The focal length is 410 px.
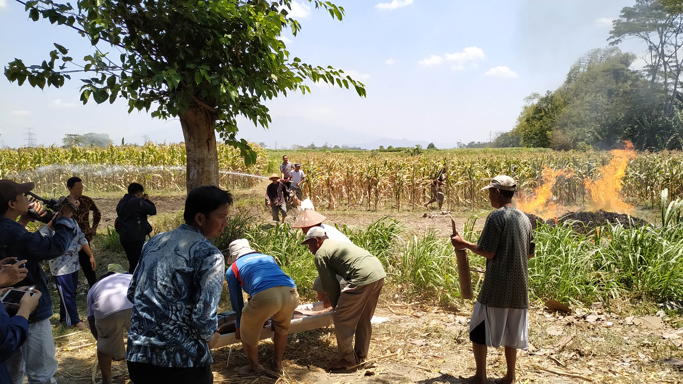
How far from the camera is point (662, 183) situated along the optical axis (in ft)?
45.6

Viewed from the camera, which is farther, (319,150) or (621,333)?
(319,150)

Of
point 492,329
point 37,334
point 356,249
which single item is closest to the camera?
point 37,334

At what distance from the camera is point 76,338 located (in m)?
4.87

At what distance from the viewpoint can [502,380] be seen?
3.69 m

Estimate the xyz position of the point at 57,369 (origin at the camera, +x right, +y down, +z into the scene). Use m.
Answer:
(-2.51, 1.57, 3.63)

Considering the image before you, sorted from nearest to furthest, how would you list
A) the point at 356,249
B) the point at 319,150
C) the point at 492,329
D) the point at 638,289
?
the point at 492,329
the point at 356,249
the point at 638,289
the point at 319,150

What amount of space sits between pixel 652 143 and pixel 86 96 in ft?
117

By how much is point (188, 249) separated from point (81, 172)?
1839cm

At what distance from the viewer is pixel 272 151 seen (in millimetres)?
52312

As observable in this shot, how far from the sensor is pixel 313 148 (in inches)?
2721

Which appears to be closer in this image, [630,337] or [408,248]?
[630,337]

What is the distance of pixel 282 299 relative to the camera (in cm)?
356

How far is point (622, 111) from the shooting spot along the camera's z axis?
32.2 metres

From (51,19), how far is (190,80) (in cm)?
175

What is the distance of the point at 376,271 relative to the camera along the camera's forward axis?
3.99 metres

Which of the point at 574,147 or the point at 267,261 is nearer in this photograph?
the point at 267,261

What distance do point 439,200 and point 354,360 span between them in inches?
417

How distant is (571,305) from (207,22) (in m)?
5.92

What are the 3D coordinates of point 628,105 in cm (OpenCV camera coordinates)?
(2237, -678, 3203)

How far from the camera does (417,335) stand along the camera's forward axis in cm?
488

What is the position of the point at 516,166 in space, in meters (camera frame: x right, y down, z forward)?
(6.78, -0.99, 15.87)

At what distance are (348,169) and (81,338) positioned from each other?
1122 centimetres
